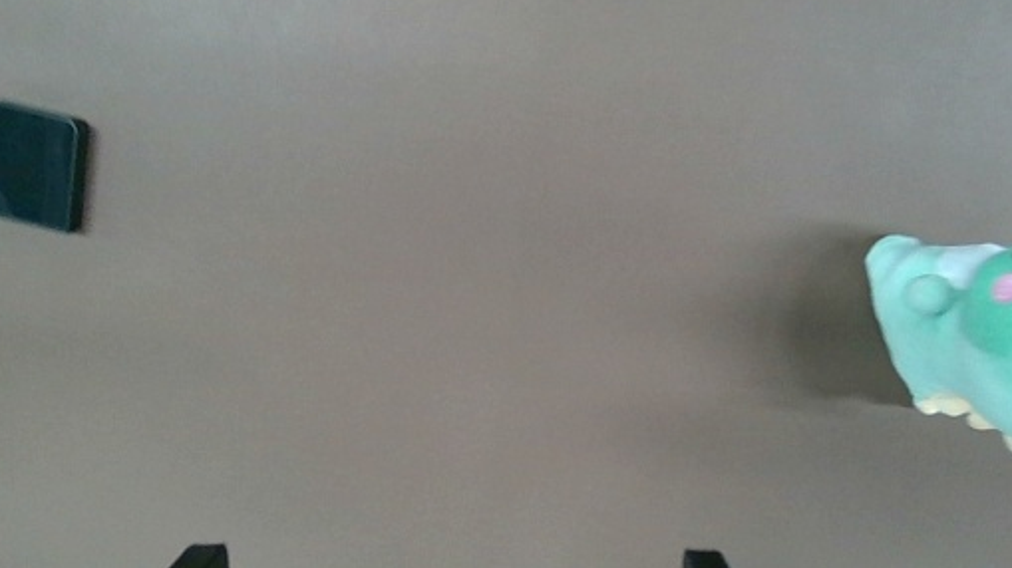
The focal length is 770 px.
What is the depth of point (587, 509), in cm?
61.0
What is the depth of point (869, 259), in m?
0.55
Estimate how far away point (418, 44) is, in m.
0.54
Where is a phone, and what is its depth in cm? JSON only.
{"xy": [30, 165], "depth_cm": 54.9}
